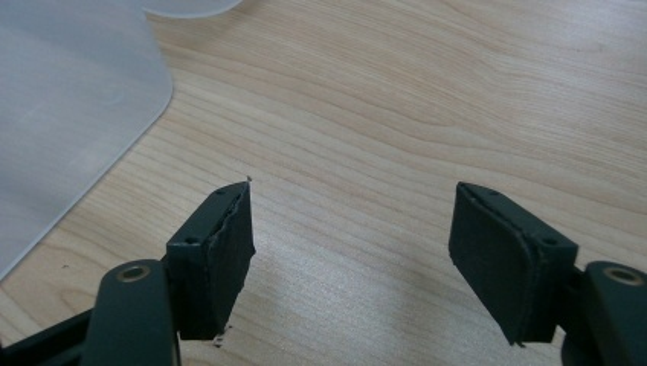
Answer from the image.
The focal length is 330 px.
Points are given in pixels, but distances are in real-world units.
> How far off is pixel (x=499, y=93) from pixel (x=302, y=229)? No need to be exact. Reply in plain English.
Somewhere around 12 cm.
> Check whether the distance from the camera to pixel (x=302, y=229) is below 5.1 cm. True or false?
False.
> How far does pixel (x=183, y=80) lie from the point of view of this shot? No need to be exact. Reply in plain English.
The depth is 16 cm.
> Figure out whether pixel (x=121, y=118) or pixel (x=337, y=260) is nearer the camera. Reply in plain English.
Pixel (x=337, y=260) sits closer.
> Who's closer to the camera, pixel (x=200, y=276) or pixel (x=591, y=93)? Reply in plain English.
Looks like pixel (x=200, y=276).
